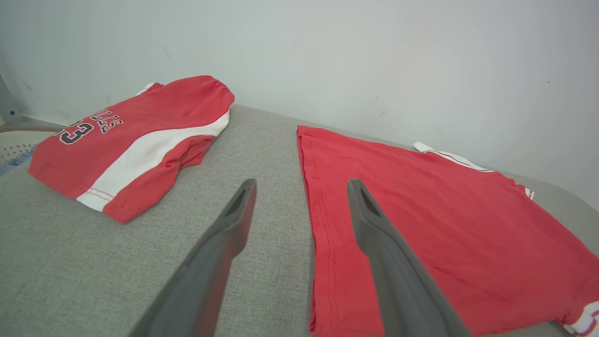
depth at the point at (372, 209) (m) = 0.086
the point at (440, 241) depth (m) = 0.252
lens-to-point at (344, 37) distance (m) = 0.513
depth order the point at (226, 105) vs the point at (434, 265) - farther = point at (226, 105)
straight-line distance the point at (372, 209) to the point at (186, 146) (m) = 0.227
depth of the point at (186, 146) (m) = 0.252
